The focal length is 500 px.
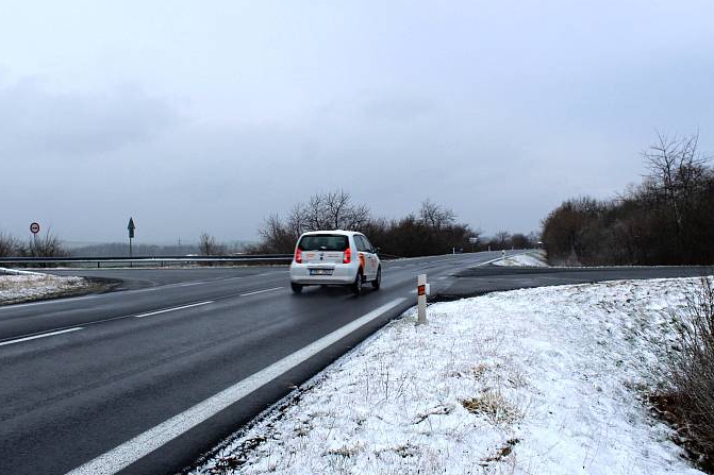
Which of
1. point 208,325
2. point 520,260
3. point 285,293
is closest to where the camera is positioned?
point 208,325

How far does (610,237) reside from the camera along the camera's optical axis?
42.7 metres

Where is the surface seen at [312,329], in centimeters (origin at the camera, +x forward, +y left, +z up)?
(832, 74, -154)

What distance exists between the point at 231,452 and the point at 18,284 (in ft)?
60.3

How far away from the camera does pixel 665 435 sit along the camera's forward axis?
17.5 feet

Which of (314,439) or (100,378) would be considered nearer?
(314,439)

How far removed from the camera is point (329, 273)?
1365cm

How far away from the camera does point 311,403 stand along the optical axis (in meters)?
4.45

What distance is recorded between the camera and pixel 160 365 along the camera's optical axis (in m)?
5.90

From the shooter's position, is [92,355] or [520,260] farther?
[520,260]

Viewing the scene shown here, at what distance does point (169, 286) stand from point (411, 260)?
3094cm

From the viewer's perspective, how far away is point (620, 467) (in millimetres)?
3865

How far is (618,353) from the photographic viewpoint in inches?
347

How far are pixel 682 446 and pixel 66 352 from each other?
730 cm

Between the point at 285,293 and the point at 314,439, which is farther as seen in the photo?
the point at 285,293

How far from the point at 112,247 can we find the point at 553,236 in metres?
59.1

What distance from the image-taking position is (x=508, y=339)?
704 centimetres

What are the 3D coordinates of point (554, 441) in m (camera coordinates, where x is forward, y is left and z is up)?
(3.96, -1.57, -1.62)

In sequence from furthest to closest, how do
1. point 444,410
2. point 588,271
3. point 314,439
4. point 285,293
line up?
point 588,271 > point 285,293 > point 444,410 > point 314,439

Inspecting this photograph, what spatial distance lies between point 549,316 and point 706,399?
4437 mm

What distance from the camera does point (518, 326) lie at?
7978mm

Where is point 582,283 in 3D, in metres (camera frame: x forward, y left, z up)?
(15.03, -6.76, -1.38)

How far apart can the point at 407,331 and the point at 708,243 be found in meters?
29.1
